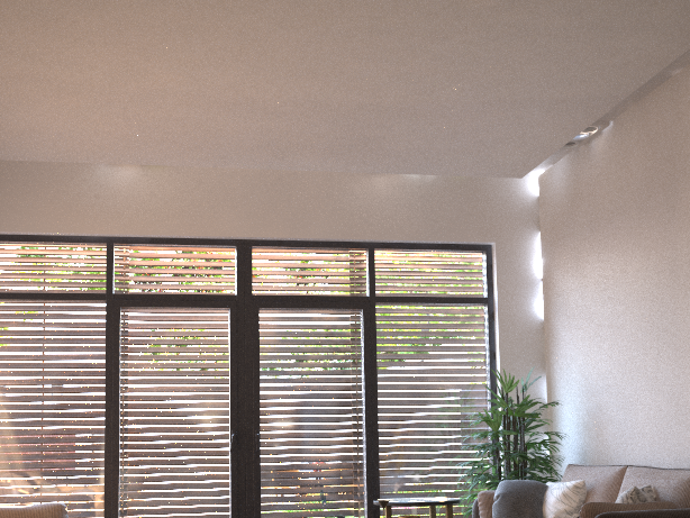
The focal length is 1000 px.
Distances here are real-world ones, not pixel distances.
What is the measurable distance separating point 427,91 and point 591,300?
7.98ft

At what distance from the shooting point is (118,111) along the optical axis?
7046 mm

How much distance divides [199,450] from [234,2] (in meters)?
4.34

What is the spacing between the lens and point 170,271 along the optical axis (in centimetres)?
873

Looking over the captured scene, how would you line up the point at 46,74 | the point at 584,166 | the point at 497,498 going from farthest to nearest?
1. the point at 584,166
2. the point at 497,498
3. the point at 46,74

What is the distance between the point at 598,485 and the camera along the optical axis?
6.76m

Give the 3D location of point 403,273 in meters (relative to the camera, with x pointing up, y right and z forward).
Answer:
(-0.14, 0.54, 9.08)

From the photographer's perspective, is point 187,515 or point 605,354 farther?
point 187,515

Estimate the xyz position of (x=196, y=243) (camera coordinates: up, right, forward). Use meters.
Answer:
(0.13, -1.29, 8.74)

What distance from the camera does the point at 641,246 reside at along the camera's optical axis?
23.7 feet

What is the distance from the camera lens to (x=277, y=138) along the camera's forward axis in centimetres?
769

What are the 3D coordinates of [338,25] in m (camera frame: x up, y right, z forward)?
(1.30, -0.03, 5.69)

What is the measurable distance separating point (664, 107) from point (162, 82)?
341cm

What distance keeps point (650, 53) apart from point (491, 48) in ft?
3.24

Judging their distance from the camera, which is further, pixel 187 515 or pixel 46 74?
pixel 187 515

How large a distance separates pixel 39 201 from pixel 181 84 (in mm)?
2516

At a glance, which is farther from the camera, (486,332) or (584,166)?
(486,332)

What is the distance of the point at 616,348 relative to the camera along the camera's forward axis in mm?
7559

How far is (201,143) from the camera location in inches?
306

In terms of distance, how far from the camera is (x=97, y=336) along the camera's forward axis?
335 inches

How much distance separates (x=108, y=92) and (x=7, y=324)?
8.85 feet

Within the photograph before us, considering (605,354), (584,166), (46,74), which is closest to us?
(46,74)

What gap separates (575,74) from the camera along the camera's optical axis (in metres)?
6.46
